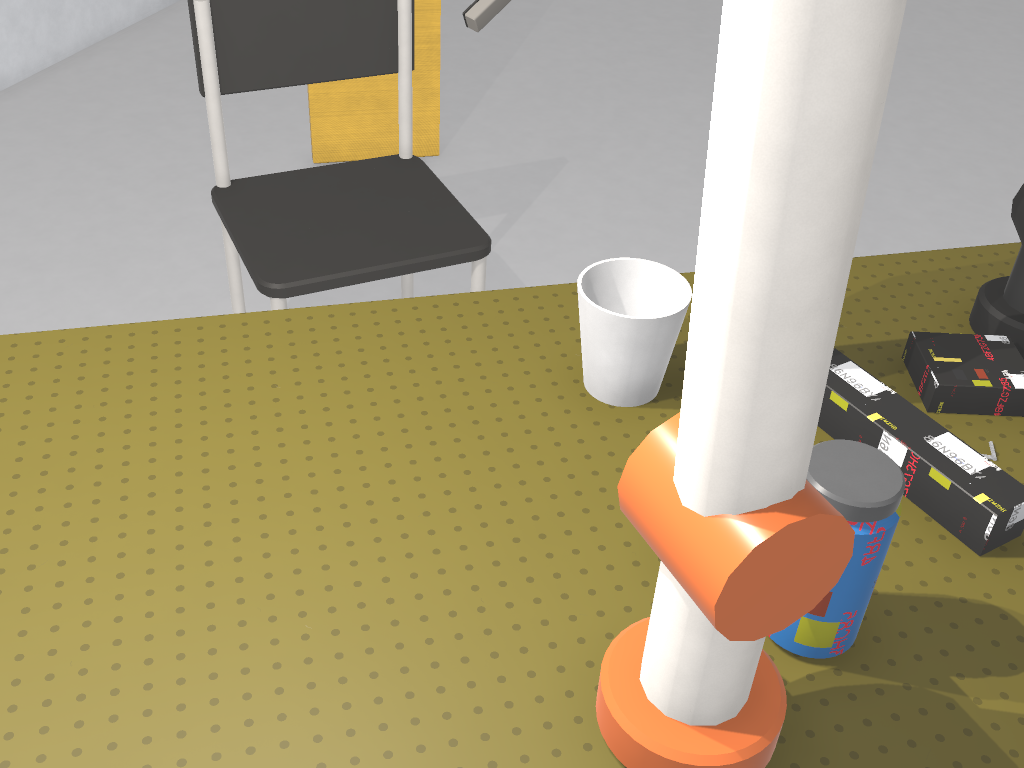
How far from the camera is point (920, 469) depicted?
2.534ft

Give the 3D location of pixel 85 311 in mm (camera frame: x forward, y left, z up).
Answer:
(2575, 1006, 171)

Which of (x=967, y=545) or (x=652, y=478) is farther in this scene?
(x=967, y=545)

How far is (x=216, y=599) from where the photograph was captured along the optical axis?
68.5 centimetres

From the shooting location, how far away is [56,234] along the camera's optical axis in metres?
2.850

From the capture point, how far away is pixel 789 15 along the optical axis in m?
0.352

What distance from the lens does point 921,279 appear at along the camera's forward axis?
1.042 meters

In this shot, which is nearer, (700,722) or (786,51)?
(786,51)

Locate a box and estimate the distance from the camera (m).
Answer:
[966, 373], 0.872 m

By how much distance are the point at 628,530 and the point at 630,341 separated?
0.478ft

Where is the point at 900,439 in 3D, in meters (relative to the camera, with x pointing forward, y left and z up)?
(0.784, -0.279, -0.040)

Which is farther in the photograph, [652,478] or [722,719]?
[722,719]

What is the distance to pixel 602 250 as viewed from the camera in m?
2.921

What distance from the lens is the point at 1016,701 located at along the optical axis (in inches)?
25.69

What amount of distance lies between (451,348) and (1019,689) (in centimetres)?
48.8

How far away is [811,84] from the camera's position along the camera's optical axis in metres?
0.363

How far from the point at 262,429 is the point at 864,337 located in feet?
1.708

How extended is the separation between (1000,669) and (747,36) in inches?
18.78
